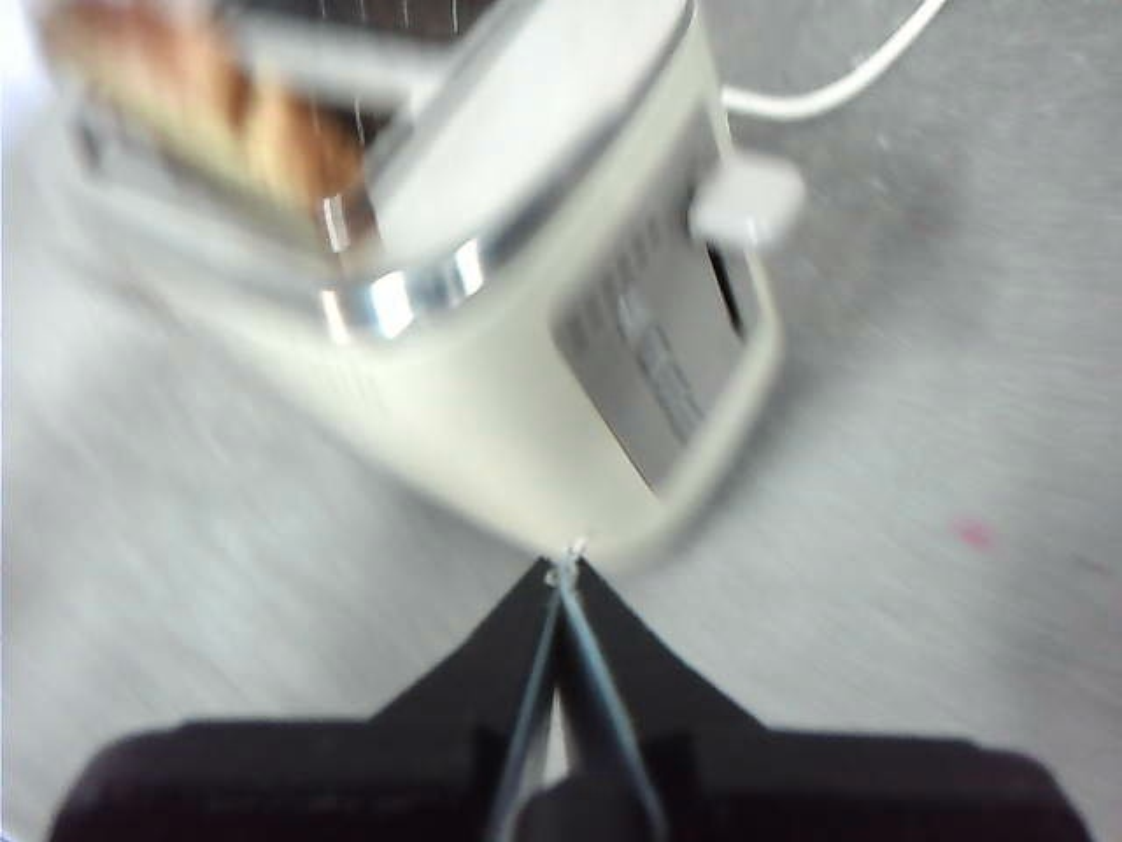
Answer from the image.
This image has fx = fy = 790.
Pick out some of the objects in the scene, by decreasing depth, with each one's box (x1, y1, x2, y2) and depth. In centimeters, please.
1. cream toaster: [68, 0, 803, 567], 20.7 cm
2. bread slice: [42, 0, 363, 218], 19.7 cm

